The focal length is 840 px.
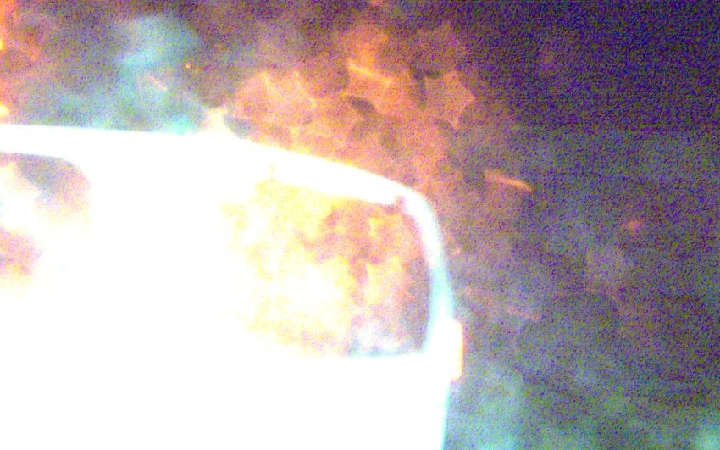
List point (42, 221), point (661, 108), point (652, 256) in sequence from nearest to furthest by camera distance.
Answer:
point (42, 221) < point (652, 256) < point (661, 108)

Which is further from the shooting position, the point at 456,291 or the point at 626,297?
the point at 626,297

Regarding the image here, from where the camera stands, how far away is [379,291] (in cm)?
306

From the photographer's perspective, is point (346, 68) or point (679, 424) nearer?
point (679, 424)

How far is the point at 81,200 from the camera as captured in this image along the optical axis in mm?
2928

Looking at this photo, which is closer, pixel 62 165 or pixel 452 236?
pixel 62 165

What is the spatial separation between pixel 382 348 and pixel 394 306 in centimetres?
17

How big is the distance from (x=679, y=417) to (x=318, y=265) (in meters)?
3.15

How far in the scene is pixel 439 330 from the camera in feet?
11.3

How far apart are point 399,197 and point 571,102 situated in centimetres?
705

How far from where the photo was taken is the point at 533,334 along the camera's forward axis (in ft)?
18.9

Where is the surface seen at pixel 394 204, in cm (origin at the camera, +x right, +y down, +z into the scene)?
(14, -7, 328)

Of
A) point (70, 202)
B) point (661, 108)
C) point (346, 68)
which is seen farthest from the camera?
point (346, 68)

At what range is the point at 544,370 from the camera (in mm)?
5679

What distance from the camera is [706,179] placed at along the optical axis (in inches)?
208

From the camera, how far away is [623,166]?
5.65m

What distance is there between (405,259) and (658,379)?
2639 mm

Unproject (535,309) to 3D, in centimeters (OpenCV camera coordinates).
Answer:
(125, 58, 581)

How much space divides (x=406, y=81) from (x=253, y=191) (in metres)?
9.03

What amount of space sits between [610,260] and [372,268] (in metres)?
2.97

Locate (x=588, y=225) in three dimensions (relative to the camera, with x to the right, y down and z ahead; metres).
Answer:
(1.62, 0.00, 5.76)

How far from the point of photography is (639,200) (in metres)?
5.55

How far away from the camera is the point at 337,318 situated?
2855 millimetres
